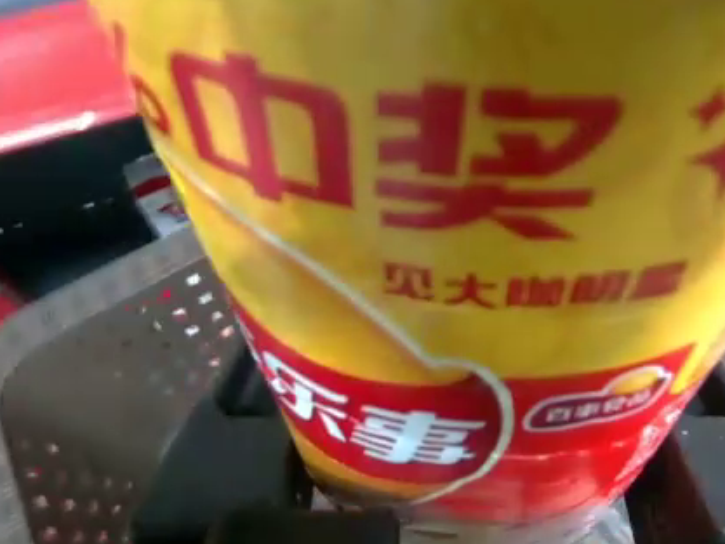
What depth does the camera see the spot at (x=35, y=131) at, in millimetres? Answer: 235 mm
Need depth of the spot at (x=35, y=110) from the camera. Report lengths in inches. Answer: 9.1 in
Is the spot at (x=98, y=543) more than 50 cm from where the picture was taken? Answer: no
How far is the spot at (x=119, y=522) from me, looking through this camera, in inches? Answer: 8.7 in
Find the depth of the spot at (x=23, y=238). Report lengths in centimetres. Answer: 57.8 cm
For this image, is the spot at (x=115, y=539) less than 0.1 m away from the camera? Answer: no
